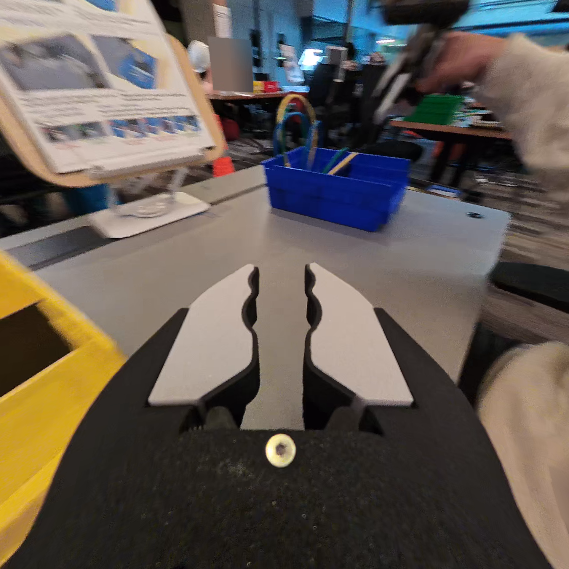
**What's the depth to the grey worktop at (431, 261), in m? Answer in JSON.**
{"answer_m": 0.420}

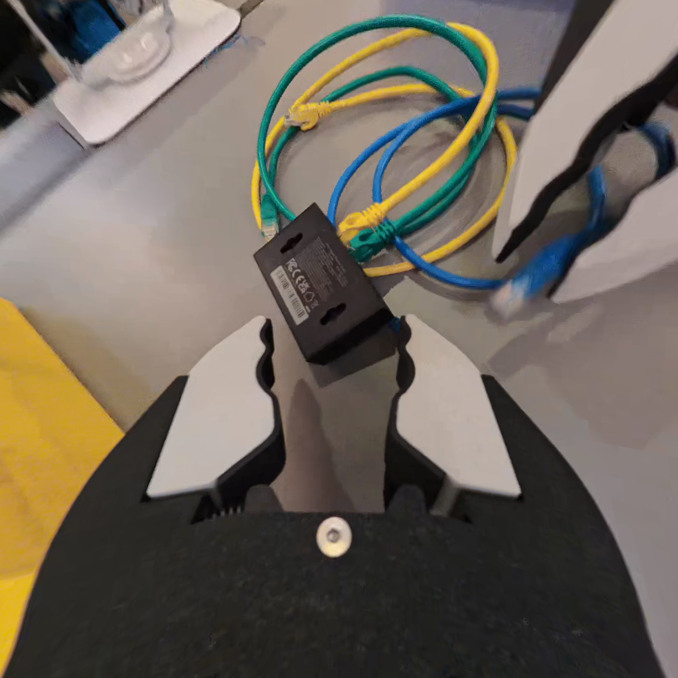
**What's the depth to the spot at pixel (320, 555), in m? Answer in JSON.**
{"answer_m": 0.047}

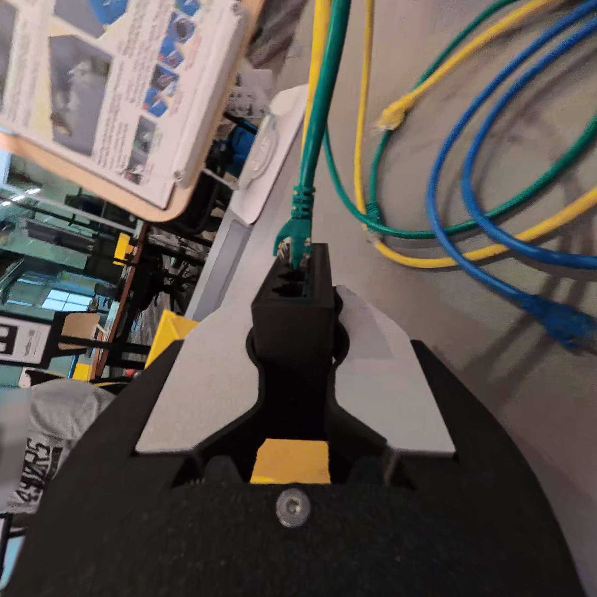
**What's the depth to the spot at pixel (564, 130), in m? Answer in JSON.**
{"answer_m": 0.163}

